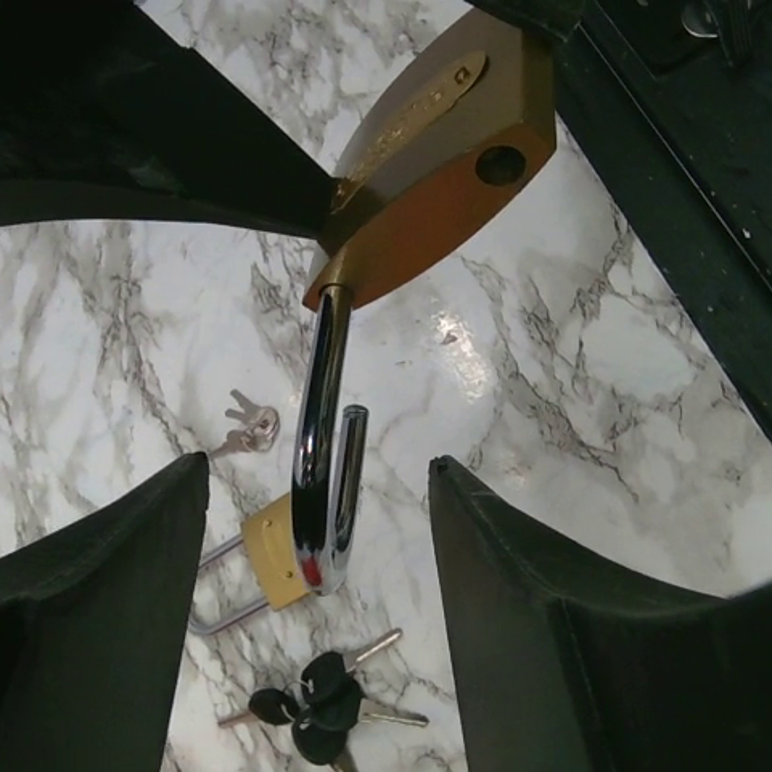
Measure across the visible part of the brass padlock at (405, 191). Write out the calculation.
Actual size ≈ 7.0 cm
Endpoints: (304, 300), (544, 42)
Size in pixels = √((544 − 304)² + (300 − 42)²) = 352 px
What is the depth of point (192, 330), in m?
0.445
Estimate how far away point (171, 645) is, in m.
0.119
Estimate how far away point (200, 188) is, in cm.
14.1
